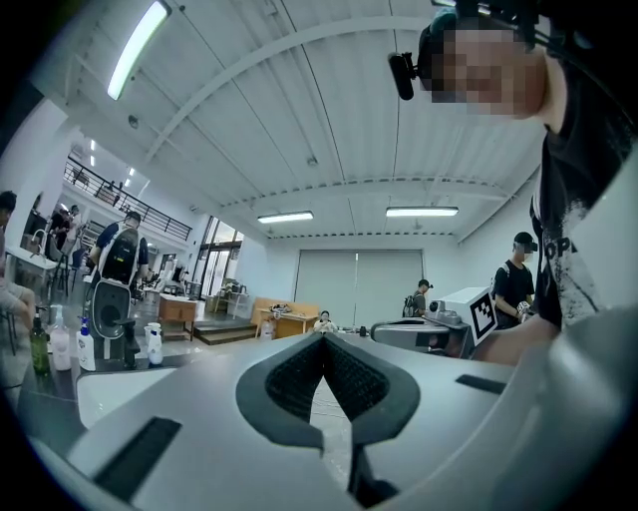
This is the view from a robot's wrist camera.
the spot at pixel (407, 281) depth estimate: 3.59 meters.
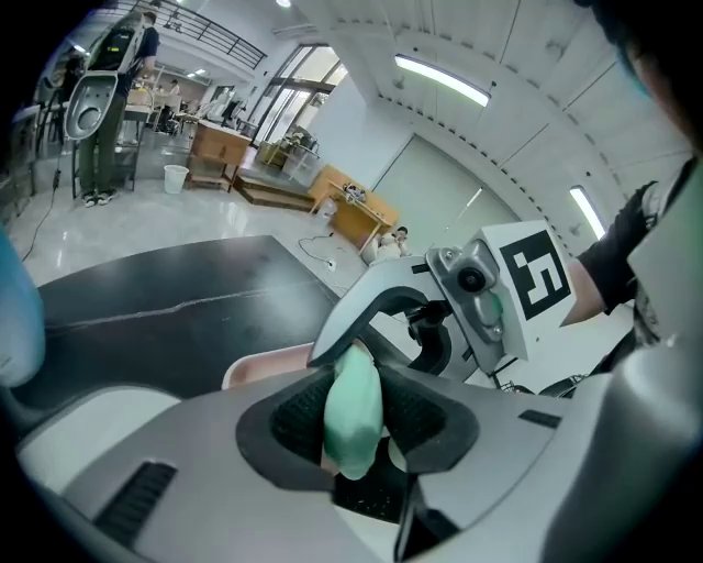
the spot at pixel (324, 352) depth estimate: 0.10 meters.
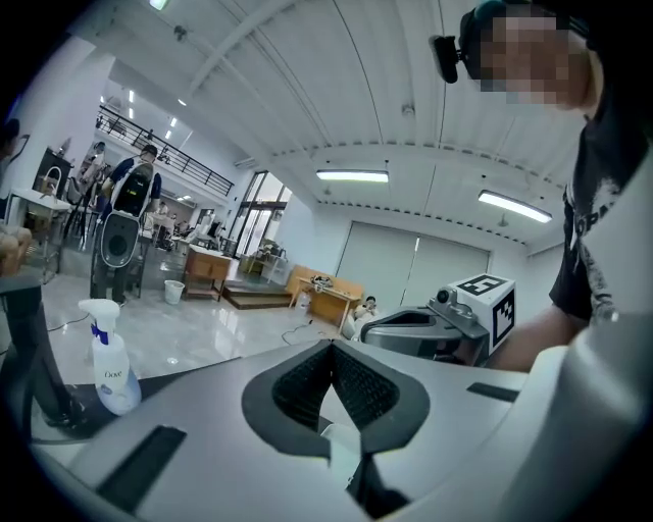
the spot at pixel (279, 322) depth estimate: 2.40 meters.
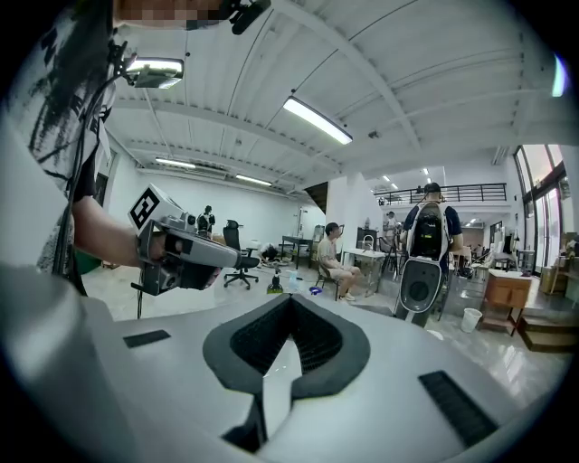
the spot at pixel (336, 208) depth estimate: 3.54 meters.
